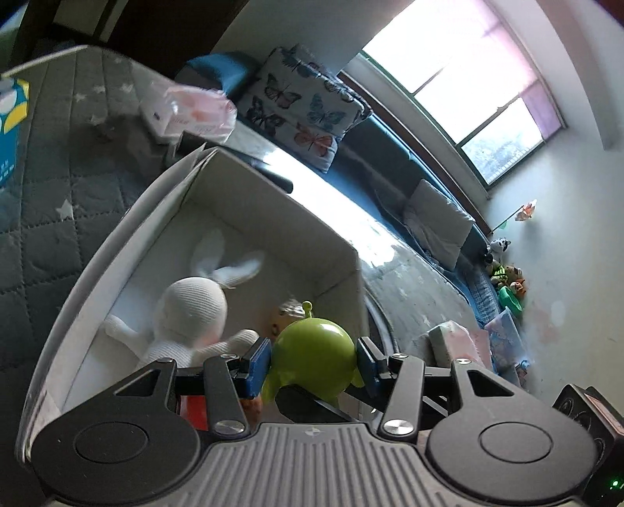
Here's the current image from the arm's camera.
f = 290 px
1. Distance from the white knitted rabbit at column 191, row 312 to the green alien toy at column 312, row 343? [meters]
0.082 m.
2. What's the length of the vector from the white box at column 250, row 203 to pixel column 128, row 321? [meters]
0.165 m.
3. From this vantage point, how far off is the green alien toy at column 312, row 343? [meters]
0.134 m.
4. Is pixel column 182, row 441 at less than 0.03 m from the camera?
No.
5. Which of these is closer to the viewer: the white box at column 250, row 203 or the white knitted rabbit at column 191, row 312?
The white knitted rabbit.
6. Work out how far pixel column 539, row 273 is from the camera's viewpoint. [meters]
1.894 m.
